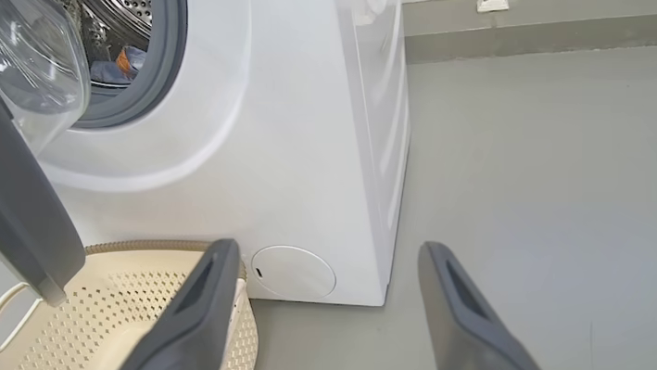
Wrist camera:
Question: please estimate depth for the spot at <219, 210>
[A] 48cm
[B] 28cm
[C] 145cm
[D] 84cm
Answer: A

Question: Find out if the spot at <34, 230> is farther than 10cm from the camera
[A] Yes
[B] No
Answer: A

Question: From where this photo was taken, how far away is the spot at <457, 146>?
[A] 77cm
[B] 25cm
[C] 44cm
Answer: A

Question: please estimate depth for the spot at <475, 200>
[A] 290cm
[B] 177cm
[C] 108cm
[D] 66cm
Answer: D

Question: distance from camera to the spot at <372, 148>?
[A] 45cm
[B] 83cm
Answer: A

Question: In this picture, how far from the camera is the spot at <130, 204>?
[A] 51cm
[B] 35cm
[C] 75cm
[D] 110cm
Answer: A

